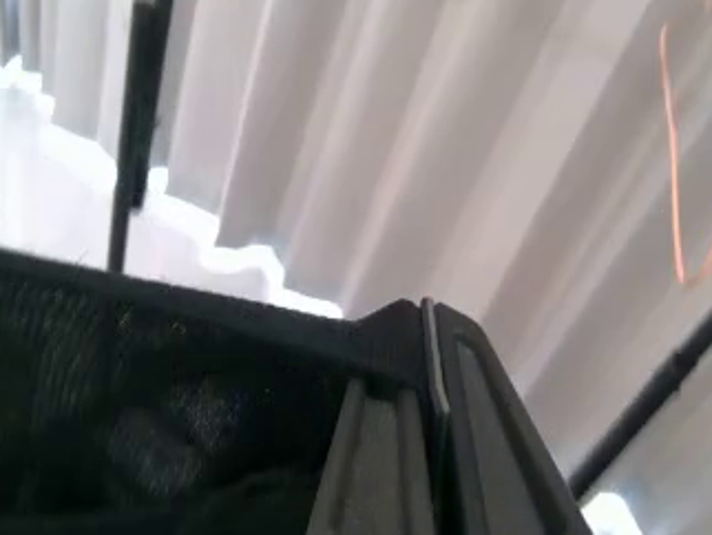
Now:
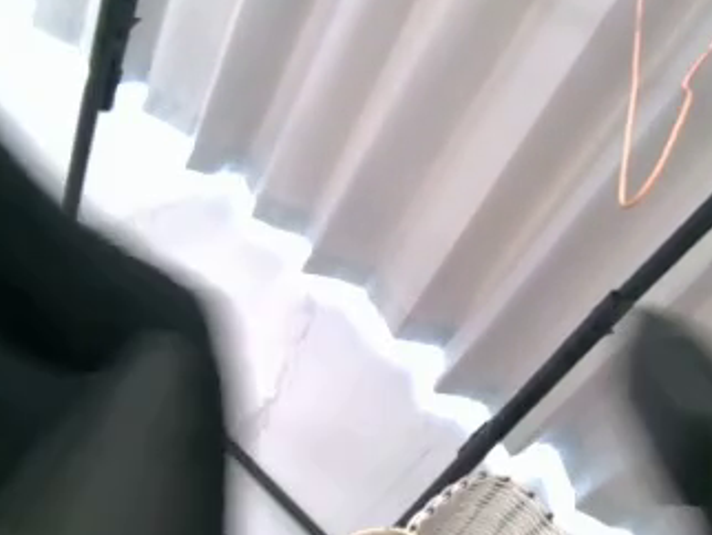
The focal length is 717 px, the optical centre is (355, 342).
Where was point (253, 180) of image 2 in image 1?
[281, 251]
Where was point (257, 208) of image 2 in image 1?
[287, 281]
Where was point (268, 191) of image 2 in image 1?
[296, 263]
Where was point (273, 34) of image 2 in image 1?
[288, 107]
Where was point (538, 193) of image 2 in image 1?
[574, 238]
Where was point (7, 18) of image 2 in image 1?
[32, 120]
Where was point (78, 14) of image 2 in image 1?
[98, 108]
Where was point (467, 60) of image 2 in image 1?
[486, 113]
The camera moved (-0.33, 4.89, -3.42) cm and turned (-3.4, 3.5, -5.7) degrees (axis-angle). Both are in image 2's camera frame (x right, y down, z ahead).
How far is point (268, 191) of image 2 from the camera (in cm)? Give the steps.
In image 1: (296, 263)
Lens distortion: small
Without the rotation = (296, 263) rotated by (3.4, -3.5, 5.7) degrees = (261, 211)
Parallax in y = 211 - 191 = 20 px
Pixels from centre = 211 - 342 = -131 px
Depth = (focal length * move down - pixels from centre * move ahead) / parallax = (717 * 4.89 - (-131) * (-3.42)) / 20 = (3506.13 - 448.02) / 20 = 3058.11 / 20 = 152.9 cm
